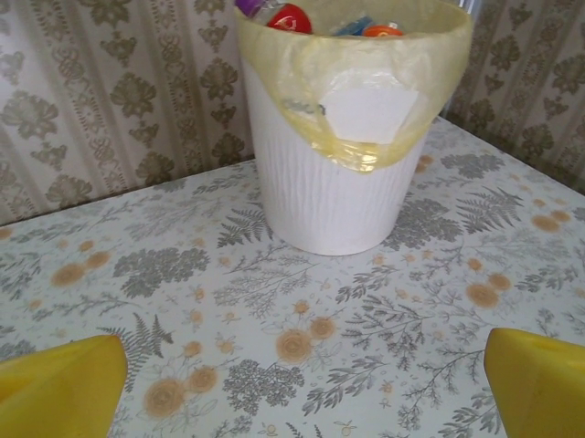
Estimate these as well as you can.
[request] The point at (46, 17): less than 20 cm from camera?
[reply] Nope
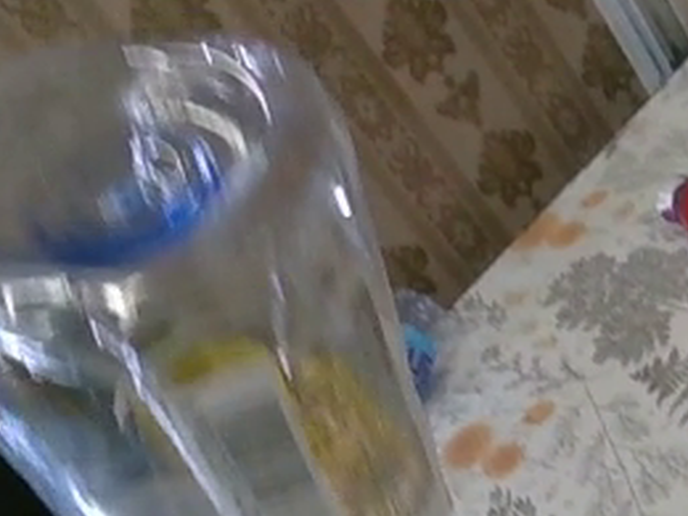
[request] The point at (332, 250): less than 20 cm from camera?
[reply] Yep
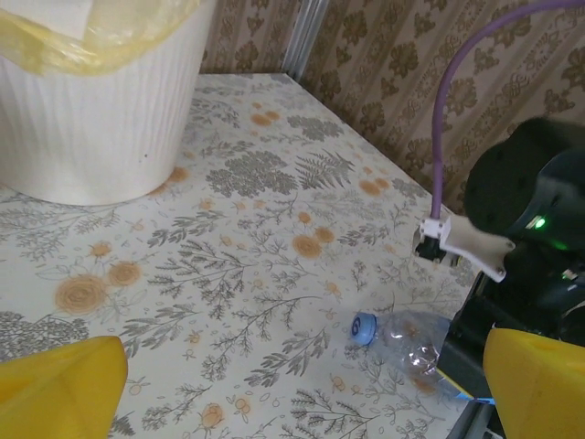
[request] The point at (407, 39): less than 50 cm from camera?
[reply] Nope
